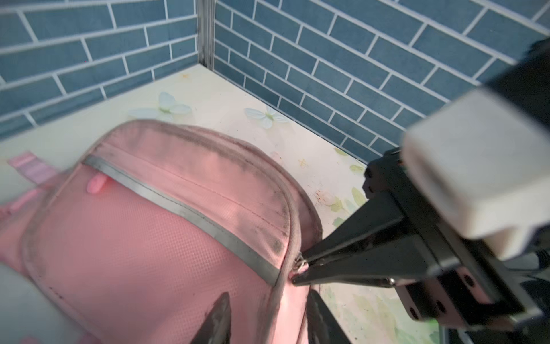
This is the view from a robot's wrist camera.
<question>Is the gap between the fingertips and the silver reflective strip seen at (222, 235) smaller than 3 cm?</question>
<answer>No.</answer>
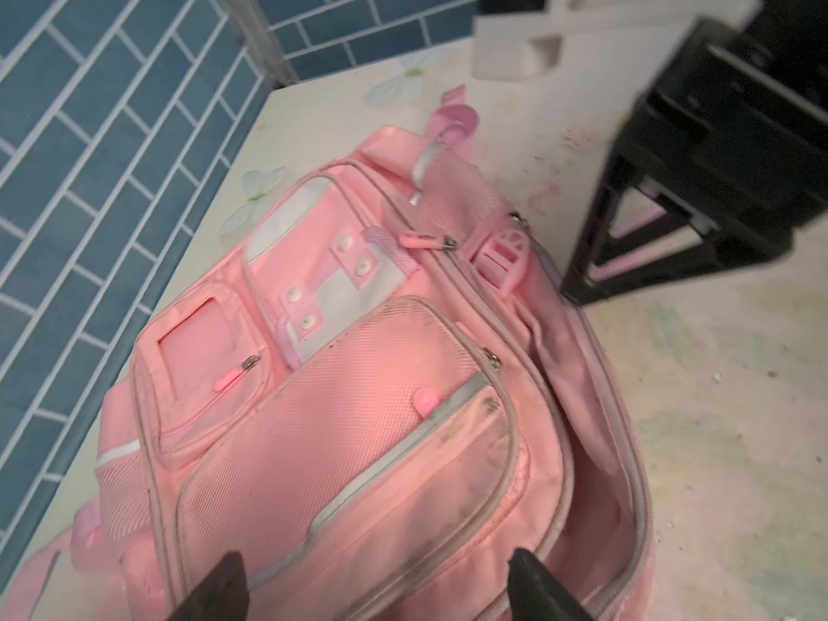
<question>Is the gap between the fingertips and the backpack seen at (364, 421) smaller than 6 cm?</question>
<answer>No.</answer>
